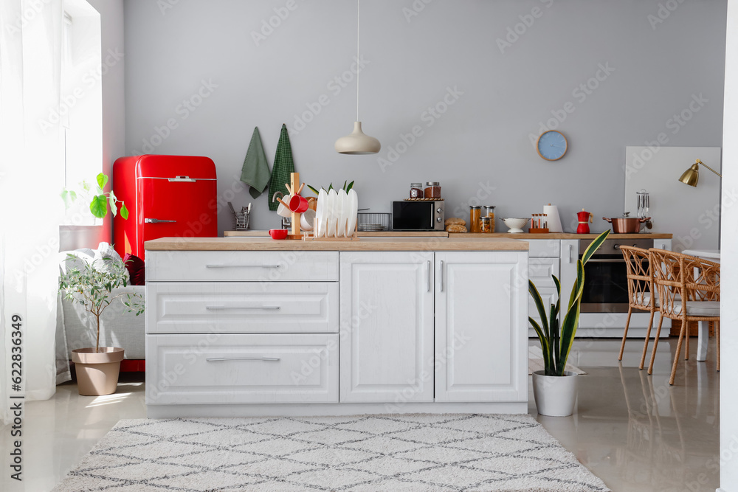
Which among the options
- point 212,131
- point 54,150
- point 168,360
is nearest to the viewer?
point 168,360

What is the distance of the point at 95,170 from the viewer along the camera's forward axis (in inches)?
201

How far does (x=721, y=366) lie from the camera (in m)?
2.02

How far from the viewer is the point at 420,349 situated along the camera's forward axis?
298 cm

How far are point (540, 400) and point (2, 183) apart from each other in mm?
2858

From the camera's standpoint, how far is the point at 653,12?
240 inches

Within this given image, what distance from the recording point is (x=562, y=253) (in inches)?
217

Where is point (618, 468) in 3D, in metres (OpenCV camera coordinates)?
(0.97, 0.86, 2.42)

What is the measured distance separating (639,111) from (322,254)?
4470 mm

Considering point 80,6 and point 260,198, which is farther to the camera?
point 260,198

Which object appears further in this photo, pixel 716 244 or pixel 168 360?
pixel 716 244

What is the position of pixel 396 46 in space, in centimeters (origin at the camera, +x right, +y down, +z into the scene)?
(26, -191, 598)

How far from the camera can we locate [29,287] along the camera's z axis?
11.4ft

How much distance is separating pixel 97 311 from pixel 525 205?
4.03m

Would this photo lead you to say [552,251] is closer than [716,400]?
No

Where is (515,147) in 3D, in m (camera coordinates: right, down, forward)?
(1.42, -0.96, 6.09)

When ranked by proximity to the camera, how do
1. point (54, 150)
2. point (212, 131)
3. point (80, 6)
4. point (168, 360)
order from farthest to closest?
point (212, 131) → point (80, 6) → point (54, 150) → point (168, 360)

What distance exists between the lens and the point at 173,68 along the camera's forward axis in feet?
19.2

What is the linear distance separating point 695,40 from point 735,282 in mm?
5112

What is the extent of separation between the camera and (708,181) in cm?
611

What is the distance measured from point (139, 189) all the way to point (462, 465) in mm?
3704

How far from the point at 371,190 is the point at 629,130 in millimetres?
2596

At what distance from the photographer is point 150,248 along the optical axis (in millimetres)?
2920
